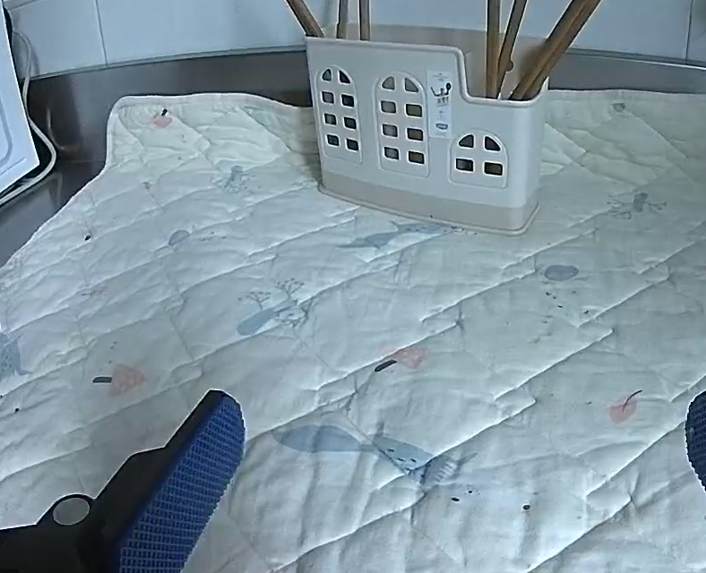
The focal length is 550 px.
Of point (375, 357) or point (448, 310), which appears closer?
point (375, 357)

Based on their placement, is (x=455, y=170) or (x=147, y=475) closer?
(x=147, y=475)

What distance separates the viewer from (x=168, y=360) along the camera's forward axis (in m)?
0.334

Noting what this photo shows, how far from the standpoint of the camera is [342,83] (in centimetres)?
41.6

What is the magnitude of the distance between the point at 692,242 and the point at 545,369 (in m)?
0.189

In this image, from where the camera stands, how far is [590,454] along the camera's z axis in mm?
241

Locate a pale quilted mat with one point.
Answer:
(462, 348)

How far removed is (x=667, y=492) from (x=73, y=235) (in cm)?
51.2

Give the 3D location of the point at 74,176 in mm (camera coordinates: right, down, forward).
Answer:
(-374, -133, 655)

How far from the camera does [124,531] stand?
2.88 inches

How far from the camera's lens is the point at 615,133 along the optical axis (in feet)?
1.455

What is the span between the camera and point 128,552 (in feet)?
0.236

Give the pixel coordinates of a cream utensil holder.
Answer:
(426,142)

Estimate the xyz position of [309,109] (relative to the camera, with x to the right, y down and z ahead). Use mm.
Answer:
(-45, -165, 503)

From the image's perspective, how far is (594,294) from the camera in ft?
1.109

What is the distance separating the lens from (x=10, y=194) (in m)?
0.610

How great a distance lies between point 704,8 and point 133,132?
24.45 inches

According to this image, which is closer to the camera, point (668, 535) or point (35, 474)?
point (668, 535)
